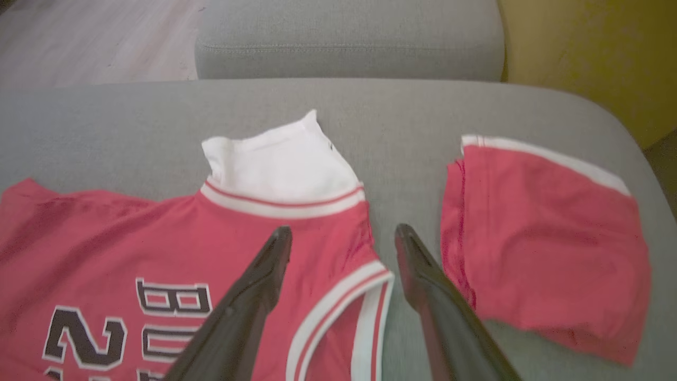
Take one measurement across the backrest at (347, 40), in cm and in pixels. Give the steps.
Actual size ≈ 54.2 cm
Opposite edges: (197, 40), (503, 40)
Apparent size = 503 - 197 = 306 px
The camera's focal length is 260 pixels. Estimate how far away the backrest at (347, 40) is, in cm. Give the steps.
Depth = focal length * actual size / apparent size = 260 * 54.2 / 306 = 46.1 cm
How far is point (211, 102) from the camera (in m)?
0.33
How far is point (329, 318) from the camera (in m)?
0.20
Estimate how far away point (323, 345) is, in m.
0.19
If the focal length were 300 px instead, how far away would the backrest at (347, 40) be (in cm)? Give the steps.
Depth = focal length * actual size / apparent size = 300 * 54.2 / 306 = 53.1 cm
